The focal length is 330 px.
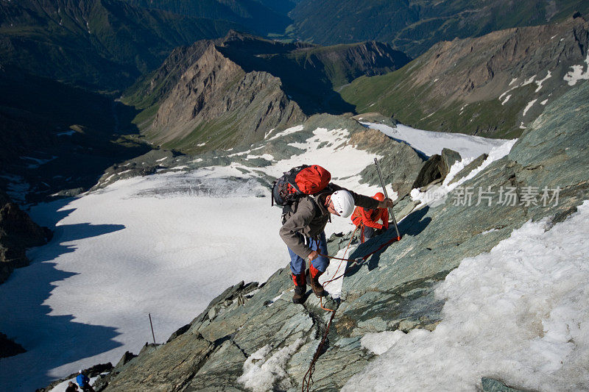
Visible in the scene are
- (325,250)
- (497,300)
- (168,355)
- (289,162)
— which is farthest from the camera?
(289,162)

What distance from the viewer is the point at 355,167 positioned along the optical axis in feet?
174

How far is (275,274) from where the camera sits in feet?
53.7

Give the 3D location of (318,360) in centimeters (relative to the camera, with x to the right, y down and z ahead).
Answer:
(49, 334, 676)

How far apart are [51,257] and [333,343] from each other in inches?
1593

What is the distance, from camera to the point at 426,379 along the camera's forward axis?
4.75m

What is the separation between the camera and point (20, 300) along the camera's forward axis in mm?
29781

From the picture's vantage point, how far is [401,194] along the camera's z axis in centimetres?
3216

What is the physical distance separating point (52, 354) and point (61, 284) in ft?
33.3

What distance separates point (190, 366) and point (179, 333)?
5.97 metres

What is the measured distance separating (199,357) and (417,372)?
7096 millimetres

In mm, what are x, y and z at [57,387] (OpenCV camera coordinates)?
(-11714, 9480, 16453)

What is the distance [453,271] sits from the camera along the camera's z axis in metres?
6.53

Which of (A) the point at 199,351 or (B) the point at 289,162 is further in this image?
(B) the point at 289,162

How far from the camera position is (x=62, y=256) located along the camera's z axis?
3634 cm

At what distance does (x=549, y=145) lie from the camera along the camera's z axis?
8.20m

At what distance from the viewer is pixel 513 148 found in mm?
9836

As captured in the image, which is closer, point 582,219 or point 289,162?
point 582,219

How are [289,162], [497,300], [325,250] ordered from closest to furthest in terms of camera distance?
[497,300], [325,250], [289,162]

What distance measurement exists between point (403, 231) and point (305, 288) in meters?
3.65

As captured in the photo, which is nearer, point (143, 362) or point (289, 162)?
point (143, 362)

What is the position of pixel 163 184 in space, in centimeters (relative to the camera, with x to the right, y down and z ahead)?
(-2139, -180, 5428)

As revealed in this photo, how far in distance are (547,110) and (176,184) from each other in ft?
169
